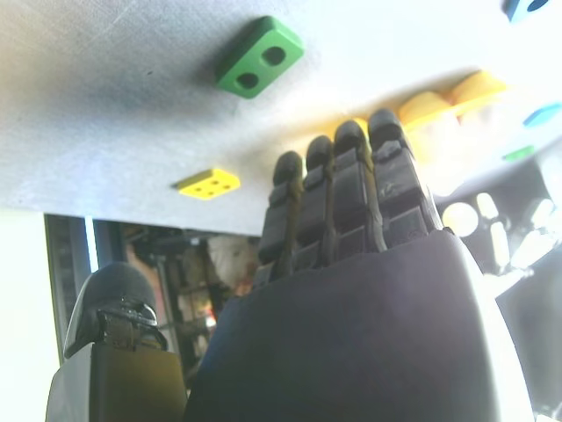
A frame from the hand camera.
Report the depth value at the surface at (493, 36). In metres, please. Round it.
0.18m
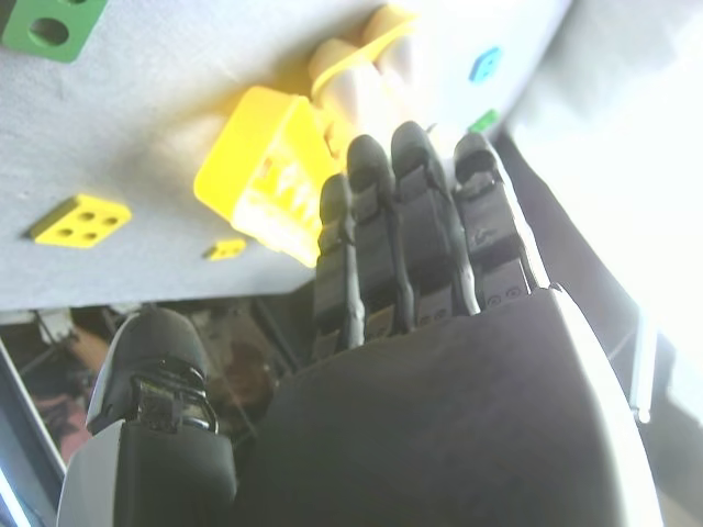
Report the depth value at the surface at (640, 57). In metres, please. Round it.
0.40m
